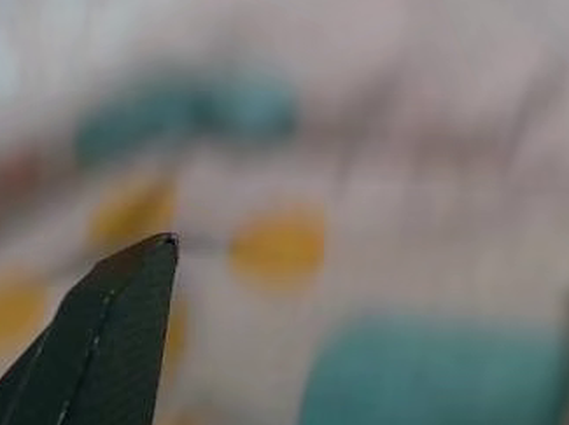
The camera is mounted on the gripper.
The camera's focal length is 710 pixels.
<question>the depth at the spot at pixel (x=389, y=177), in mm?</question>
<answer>~145 millimeters</answer>
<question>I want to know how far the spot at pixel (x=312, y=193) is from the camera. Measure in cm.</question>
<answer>~13.8 centimeters</answer>
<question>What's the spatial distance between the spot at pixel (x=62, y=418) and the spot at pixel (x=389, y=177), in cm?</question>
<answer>~8.8 centimeters</answer>
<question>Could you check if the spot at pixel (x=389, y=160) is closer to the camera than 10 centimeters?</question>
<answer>no</answer>
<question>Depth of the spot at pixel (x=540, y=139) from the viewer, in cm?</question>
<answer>~15.9 centimeters</answer>
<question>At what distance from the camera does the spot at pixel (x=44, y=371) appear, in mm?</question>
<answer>~78 millimeters</answer>
